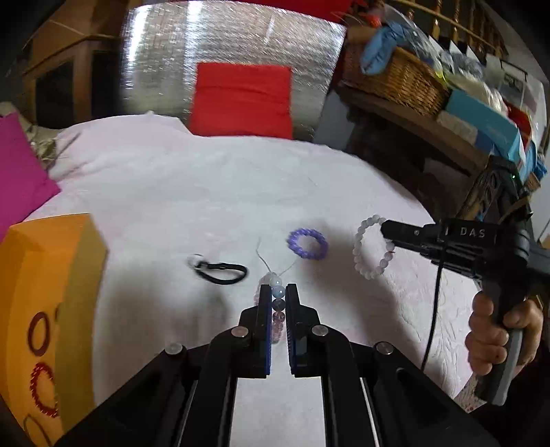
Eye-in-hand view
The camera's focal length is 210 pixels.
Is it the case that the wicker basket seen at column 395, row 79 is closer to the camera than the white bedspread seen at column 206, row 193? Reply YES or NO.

NO

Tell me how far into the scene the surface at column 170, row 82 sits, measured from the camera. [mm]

664 mm

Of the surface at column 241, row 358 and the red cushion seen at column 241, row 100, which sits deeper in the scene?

the red cushion seen at column 241, row 100

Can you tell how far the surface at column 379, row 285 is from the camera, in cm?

27.4 cm

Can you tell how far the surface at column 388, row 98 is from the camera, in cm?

53.8 cm

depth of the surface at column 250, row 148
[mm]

533 mm

